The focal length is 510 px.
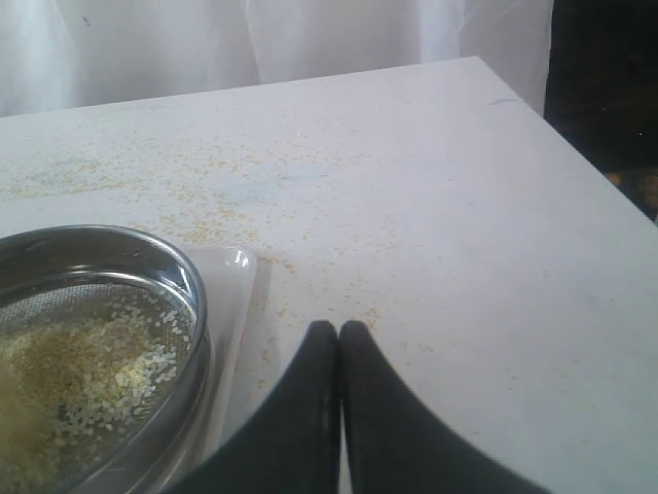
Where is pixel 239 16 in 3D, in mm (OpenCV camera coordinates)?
(-124, -290, 709)

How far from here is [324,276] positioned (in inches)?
14.66

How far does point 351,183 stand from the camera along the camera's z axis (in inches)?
18.58

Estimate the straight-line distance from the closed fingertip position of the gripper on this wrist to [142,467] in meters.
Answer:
0.165

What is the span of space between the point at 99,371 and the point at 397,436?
28.0cm

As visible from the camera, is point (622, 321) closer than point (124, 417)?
No

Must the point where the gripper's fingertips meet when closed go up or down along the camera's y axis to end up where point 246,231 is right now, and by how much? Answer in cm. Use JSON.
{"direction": "up", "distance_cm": 2.9}

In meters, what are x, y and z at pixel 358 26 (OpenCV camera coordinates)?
(0.043, -0.283, 0.724)

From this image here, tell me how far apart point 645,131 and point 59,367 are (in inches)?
77.35

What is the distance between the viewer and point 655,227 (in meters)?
0.378

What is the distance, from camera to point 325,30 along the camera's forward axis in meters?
0.725

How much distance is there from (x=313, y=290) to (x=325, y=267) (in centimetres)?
2.6

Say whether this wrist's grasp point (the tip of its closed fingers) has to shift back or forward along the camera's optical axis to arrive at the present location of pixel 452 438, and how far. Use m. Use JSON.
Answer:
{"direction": "back", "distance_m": 0.050}

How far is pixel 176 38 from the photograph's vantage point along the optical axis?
2.351ft

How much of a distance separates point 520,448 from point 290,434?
0.739 feet

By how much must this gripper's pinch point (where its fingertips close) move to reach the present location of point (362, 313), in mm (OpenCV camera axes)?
(21, 25, 219)

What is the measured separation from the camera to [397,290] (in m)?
0.353

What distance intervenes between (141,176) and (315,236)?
223 millimetres

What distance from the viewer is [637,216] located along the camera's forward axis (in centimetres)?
38.9

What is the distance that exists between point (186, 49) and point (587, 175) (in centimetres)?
55.2

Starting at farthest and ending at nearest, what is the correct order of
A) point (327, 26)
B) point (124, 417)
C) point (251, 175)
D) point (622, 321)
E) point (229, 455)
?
point (327, 26)
point (251, 175)
point (622, 321)
point (124, 417)
point (229, 455)

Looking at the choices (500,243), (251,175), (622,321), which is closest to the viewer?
(622,321)

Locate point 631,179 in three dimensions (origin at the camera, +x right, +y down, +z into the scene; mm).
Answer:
(1018, -155, 1716)

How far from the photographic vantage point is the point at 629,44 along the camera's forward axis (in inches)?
66.32

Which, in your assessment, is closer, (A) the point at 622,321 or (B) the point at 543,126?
(A) the point at 622,321

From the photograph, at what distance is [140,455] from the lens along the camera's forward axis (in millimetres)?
233

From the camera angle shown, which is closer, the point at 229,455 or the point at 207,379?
the point at 229,455
